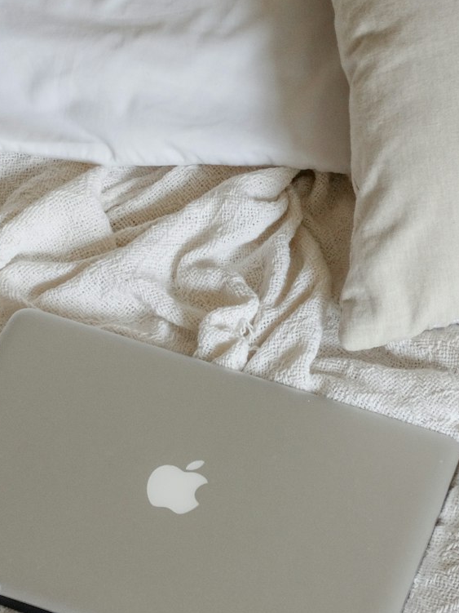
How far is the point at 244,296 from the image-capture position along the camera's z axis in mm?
1070

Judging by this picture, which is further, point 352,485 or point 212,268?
point 212,268

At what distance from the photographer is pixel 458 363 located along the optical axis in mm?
1031

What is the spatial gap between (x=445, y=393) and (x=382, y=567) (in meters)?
0.18

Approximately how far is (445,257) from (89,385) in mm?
321

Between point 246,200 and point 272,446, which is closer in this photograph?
point 272,446

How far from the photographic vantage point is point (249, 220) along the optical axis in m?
1.13

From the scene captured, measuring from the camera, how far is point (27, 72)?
3.71 feet

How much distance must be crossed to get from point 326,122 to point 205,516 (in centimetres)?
43

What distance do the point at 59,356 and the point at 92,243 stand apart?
6.4 inches

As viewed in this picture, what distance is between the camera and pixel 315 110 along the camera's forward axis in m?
1.14

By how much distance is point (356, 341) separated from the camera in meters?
1.00

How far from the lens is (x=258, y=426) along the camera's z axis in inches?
38.3

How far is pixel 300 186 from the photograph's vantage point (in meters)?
1.19

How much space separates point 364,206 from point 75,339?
0.28 meters

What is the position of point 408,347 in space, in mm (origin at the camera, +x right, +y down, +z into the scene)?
(161, 37, 1051)

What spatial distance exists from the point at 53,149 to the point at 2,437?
32cm

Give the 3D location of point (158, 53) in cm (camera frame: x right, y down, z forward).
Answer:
(-7, -25, 113)

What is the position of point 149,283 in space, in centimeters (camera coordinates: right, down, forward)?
(-8, -2, 110)

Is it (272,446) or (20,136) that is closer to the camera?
(272,446)

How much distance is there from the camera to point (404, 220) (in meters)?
0.97
